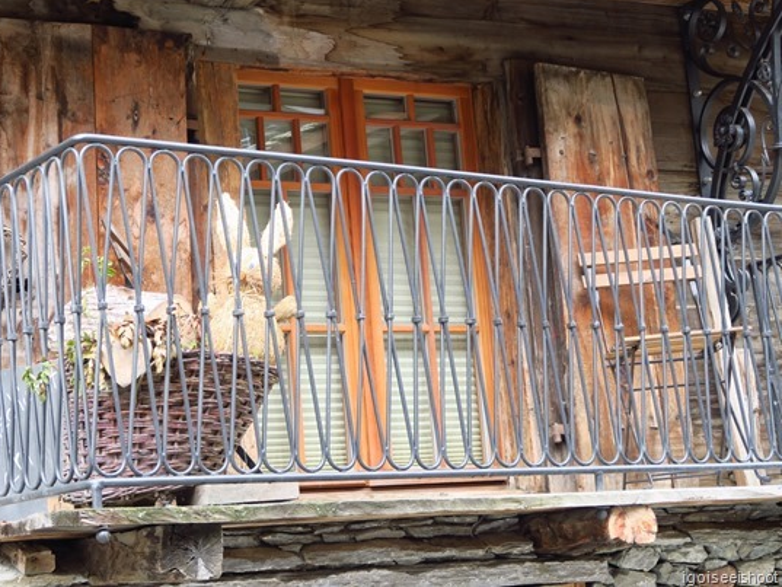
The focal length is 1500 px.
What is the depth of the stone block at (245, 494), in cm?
503.1
